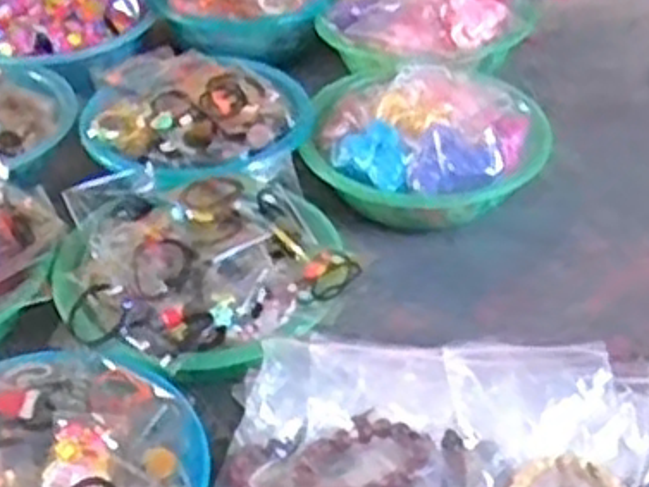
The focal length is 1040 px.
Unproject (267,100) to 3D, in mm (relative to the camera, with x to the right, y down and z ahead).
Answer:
(-57, -143, 1053)

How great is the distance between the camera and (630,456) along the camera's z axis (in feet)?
2.37

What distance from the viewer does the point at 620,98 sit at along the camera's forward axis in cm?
123.4

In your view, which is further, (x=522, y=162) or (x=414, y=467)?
(x=522, y=162)

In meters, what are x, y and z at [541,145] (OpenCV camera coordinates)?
(0.208, -0.094, 1.019)

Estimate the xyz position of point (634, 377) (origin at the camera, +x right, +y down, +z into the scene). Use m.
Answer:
(0.220, 0.096, 0.750)

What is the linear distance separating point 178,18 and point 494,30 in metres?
0.37

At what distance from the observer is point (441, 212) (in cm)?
98.0

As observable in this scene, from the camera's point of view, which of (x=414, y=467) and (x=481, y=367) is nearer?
(x=414, y=467)

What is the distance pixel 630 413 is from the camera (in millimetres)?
736

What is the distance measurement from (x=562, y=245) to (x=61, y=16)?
0.62 metres

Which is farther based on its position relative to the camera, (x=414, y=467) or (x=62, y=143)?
(x=62, y=143)

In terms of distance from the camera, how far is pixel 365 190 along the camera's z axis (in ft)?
3.19

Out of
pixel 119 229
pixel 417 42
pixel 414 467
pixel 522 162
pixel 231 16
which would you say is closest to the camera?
pixel 414 467

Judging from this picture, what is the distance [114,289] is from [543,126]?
1.503 feet

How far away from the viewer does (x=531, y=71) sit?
4.075 feet

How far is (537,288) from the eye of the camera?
97.4cm

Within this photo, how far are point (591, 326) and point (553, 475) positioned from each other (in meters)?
0.24

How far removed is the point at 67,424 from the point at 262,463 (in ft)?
0.45

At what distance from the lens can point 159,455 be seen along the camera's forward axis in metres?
0.71

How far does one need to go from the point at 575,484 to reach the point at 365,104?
1.525 feet

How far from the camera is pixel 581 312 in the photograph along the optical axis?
0.94 m

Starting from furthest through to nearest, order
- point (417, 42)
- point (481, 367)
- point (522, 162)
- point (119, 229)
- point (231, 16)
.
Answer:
point (231, 16)
point (417, 42)
point (522, 162)
point (119, 229)
point (481, 367)
